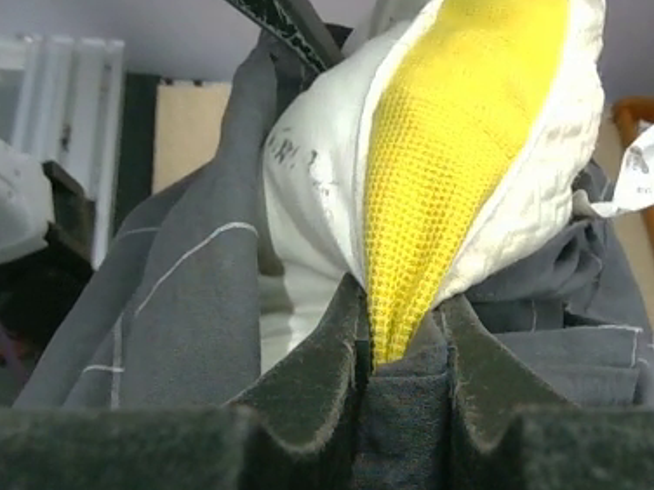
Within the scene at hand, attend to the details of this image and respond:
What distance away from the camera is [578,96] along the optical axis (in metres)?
0.171

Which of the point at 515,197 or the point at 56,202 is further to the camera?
the point at 56,202

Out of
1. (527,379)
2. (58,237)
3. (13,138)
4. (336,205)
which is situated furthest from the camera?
(13,138)

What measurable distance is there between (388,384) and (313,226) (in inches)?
2.50

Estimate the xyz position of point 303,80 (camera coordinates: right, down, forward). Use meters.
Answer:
(-0.007, -0.050, 0.207)

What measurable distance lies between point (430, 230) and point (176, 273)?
5.8 cm

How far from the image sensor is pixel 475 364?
9.2 cm

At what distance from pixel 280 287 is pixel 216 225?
0.066ft

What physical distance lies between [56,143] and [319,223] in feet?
1.941

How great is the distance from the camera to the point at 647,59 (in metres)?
0.790

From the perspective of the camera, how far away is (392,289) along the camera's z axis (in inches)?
4.91

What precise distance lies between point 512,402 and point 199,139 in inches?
25.75

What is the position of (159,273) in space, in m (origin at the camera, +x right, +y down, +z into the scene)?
(-0.037, 0.006, 0.160)

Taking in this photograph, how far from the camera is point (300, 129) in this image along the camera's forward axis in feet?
0.516

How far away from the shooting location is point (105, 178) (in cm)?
66.3

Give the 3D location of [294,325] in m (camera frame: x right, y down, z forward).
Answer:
(-0.007, 0.018, 0.155)

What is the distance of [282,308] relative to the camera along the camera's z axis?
15.7cm

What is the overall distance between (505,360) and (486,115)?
2.86 inches

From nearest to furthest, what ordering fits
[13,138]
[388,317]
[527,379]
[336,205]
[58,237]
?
[527,379]
[388,317]
[336,205]
[58,237]
[13,138]

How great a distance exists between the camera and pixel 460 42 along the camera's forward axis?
162 millimetres

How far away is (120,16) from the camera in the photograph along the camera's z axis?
0.700 metres

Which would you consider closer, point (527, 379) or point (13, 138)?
point (527, 379)

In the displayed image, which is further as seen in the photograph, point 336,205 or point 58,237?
point 58,237
